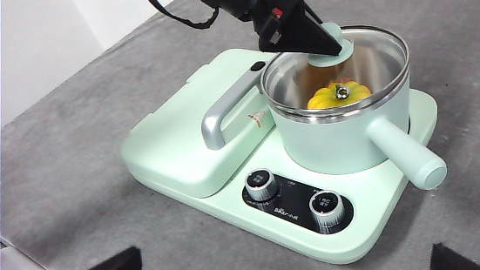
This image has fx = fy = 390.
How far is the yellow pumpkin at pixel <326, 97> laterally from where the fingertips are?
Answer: Close to 4.6 cm right.
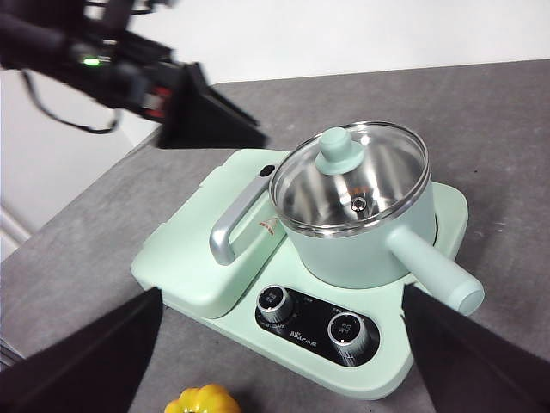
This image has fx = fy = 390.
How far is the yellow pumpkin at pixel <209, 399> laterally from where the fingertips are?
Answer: Close to 6.8 cm left.
